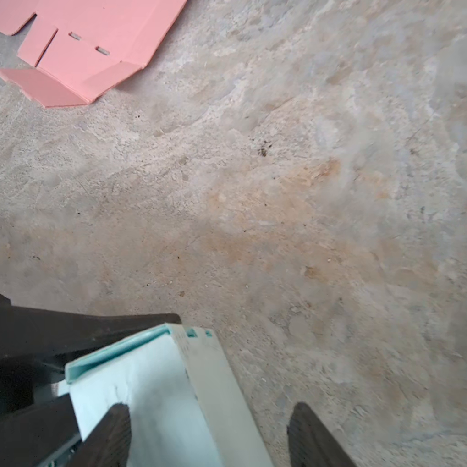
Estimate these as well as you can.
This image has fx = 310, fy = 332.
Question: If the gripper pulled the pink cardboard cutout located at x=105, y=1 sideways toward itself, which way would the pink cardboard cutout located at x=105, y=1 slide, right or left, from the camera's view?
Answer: right

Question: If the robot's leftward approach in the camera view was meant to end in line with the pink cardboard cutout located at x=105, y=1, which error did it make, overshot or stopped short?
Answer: stopped short

